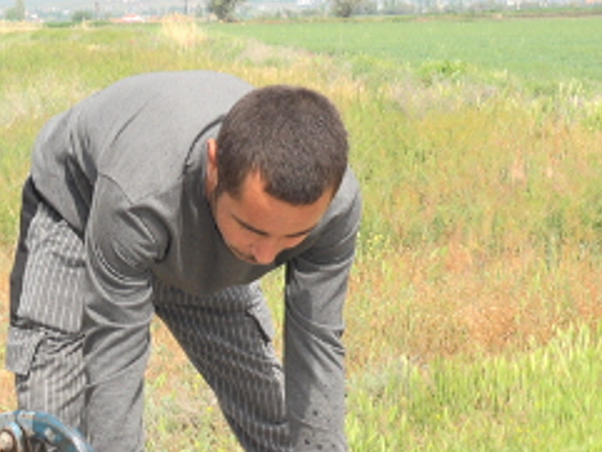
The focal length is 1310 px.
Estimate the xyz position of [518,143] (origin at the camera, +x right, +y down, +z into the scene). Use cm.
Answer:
(146, -57, 929)

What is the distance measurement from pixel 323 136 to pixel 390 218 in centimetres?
539

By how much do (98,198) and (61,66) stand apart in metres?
17.9

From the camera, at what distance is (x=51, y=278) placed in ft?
7.94

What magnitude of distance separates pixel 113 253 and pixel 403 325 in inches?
138

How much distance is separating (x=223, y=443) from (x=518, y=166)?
4.33 metres

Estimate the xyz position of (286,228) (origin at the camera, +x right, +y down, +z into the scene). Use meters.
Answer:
(-0.03, 0.00, 2.03)

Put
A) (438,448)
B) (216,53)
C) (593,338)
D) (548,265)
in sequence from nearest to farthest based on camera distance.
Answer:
(438,448) → (593,338) → (548,265) → (216,53)

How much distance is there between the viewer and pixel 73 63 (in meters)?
20.0

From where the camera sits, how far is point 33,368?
235 centimetres

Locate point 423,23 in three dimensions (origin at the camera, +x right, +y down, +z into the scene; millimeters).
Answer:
(6456, -10951, 72264)

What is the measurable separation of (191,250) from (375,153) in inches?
263

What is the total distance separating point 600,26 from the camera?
6196 cm

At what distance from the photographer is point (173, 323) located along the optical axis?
8.63 ft

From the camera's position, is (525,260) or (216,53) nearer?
(525,260)

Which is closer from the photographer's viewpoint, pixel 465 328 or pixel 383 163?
pixel 465 328

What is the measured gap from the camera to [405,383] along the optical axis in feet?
15.4

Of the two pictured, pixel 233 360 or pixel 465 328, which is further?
pixel 465 328

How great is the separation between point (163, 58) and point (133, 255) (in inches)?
752

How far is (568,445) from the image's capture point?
153 inches

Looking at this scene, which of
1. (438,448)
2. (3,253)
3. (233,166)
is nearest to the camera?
(233,166)

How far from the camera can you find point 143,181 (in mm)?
2189

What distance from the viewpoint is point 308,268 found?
232 centimetres
